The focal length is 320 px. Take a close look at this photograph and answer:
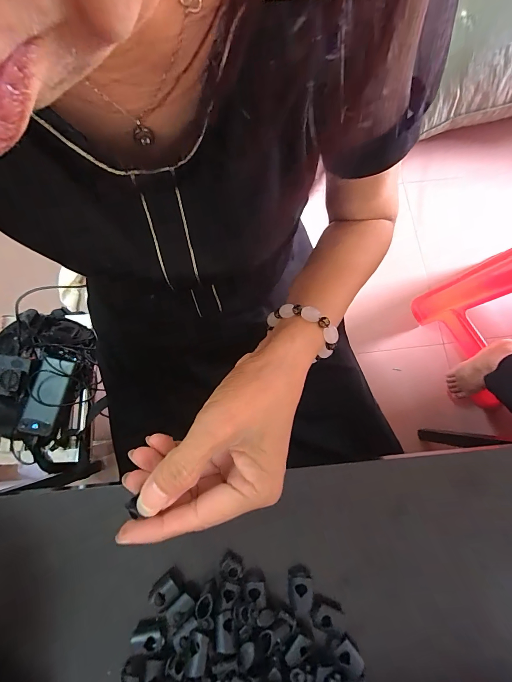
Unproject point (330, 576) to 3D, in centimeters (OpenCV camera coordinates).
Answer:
(5.9, 18.6, 24.9)

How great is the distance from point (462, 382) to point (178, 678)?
91.2 centimetres

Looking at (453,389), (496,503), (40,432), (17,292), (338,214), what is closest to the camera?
(496,503)

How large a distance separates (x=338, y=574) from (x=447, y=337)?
0.919 metres

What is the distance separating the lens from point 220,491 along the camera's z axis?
0.180 metres

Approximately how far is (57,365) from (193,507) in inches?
23.27

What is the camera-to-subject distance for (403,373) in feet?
3.258

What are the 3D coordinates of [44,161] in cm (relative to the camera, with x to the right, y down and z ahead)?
(-11.2, -9.5, 16.7)

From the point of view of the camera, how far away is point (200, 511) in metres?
0.176

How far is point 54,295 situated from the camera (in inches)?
37.31

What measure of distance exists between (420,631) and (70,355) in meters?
0.701

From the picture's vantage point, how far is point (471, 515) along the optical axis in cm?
23.7

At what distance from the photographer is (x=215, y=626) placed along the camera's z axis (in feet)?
0.660

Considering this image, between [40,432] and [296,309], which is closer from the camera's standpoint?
[296,309]

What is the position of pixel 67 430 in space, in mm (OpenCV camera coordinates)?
(-385, 182, 646)

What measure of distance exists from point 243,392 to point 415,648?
0.213 m

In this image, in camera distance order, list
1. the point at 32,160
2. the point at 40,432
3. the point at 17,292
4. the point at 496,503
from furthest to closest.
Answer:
the point at 17,292, the point at 40,432, the point at 496,503, the point at 32,160

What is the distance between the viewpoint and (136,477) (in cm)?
19.1

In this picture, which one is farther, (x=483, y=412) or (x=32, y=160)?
(x=483, y=412)

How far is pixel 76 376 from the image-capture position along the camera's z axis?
0.644 meters

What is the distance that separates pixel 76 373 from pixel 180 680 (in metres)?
0.570

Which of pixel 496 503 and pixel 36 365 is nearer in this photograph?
pixel 496 503

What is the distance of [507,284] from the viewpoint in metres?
0.732
